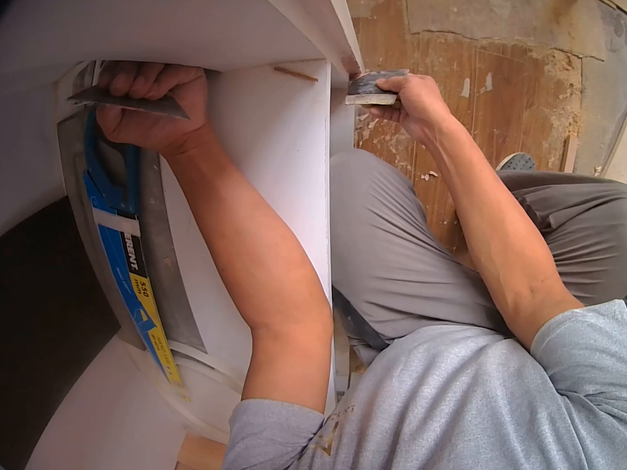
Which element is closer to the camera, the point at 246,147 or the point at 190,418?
the point at 246,147

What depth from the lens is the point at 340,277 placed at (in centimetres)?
45.2

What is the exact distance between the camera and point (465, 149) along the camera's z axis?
12.05 inches

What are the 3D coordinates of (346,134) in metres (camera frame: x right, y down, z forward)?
(0.067, -0.221, 0.585)

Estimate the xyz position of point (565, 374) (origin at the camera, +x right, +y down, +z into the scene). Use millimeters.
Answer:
(211, 121, 141)

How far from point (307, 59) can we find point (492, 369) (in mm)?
368

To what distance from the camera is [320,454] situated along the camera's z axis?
185 mm

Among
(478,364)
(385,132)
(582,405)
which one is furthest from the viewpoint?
(385,132)

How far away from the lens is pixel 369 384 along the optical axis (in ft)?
0.925

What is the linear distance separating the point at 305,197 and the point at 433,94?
23.1 cm

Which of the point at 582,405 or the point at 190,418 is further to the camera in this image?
the point at 190,418

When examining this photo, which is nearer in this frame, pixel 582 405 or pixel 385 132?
pixel 582 405

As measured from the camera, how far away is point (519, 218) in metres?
0.265

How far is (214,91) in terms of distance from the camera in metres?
0.270

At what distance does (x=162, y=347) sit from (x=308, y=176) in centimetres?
45.8

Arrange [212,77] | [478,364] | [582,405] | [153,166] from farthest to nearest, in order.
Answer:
1. [153,166]
2. [212,77]
3. [478,364]
4. [582,405]

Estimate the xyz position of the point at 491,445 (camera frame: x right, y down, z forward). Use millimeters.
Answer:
(127, 161, 132)

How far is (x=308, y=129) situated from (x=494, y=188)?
230mm

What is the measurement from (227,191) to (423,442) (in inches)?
11.50

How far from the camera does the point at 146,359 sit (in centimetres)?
57.0

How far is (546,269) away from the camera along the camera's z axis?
244 millimetres

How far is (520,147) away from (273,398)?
79.6 cm

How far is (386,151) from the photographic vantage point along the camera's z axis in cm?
67.1
